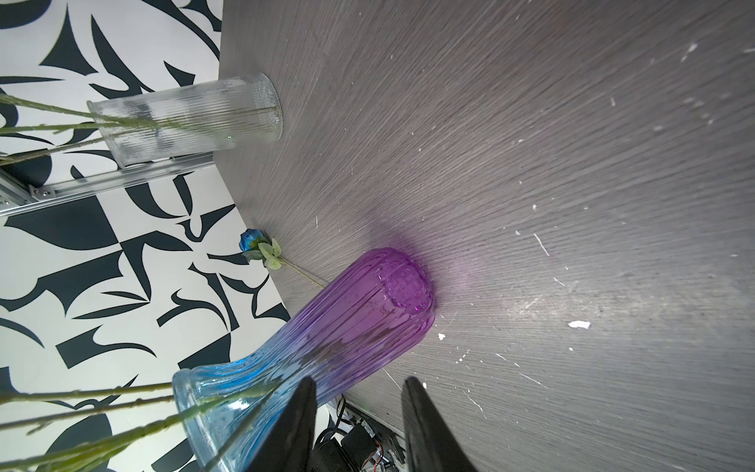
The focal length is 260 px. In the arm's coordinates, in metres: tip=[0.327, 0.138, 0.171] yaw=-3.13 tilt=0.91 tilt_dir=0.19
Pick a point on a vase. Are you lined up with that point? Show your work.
Vase: pixel (371, 315)
Spot straight below the gripper: (542, 229)
Offset right in the image ≈ -0.078 m
Offset up in the image ≈ -0.092 m
Image right, in the arm's axes = (cos(yaw), sin(yaw)) = (cos(-3.13), sin(-3.13)) = (-1.000, -0.012)
Image up, in the arm's axes = (-sin(yaw), cos(yaw)) = (0.012, -1.000)
Move = offset right × image right + offset up × image up = -0.078 × (-1.000, -0.012) + (-0.092) × (0.012, -1.000) = (0.077, 0.093) m
Goal = tip + move = (0.327, 0.138) + (0.077, 0.093) = (0.404, 0.231) m
Length of the move = √(0.077² + 0.093²) = 0.121 m
Lined up (within 0.02 m)? 0.121 ≥ 0.02, so no
